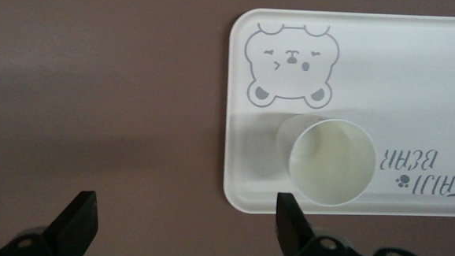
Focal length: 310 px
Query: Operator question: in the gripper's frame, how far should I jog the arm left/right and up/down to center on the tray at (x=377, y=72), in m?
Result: 0.200 meters to the right, 0.070 meters up.
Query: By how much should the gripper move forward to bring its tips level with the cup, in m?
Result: 0.170 meters.
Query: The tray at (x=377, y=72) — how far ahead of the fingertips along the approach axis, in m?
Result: 0.178 meters.
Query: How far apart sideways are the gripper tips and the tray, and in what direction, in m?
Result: 0.200 meters to the right.
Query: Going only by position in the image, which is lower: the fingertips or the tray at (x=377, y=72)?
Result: The fingertips.
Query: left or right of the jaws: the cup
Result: Right.
